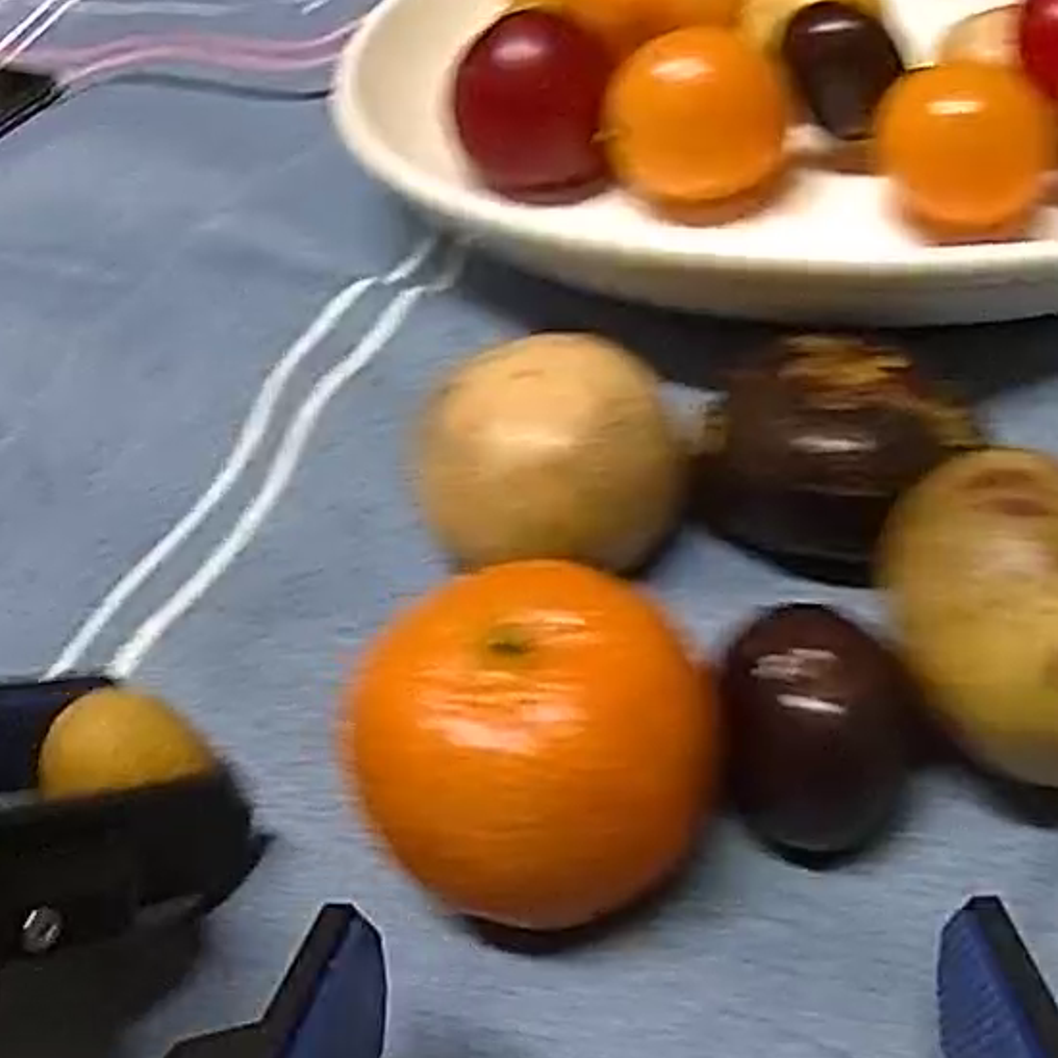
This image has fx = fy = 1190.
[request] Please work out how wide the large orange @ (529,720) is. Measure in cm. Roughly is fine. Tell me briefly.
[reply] Width-wise, the large orange @ (529,720) comes in at 4 centimeters.
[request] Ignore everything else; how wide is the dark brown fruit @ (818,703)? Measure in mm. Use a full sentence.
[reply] Side to side, the width of the dark brown fruit @ (818,703) is about 24 millimeters.
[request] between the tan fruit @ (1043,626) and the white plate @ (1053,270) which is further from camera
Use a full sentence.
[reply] Of the tan fruit @ (1043,626) and the white plate @ (1053,270), the one with the larger depth is the white plate.
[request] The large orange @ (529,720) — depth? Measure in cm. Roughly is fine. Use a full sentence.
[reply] The distance from the camera to the large orange @ (529,720) is 13 centimeters.
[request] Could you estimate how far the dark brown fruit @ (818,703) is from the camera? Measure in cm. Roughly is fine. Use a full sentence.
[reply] Along the camera's viewing axis, the dark brown fruit @ (818,703) is 14 centimeters out.
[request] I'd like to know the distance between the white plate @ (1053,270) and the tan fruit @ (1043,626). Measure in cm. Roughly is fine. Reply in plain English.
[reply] Straight-line distance, the white plate @ (1053,270) to the tan fruit @ (1043,626): 8 centimeters.
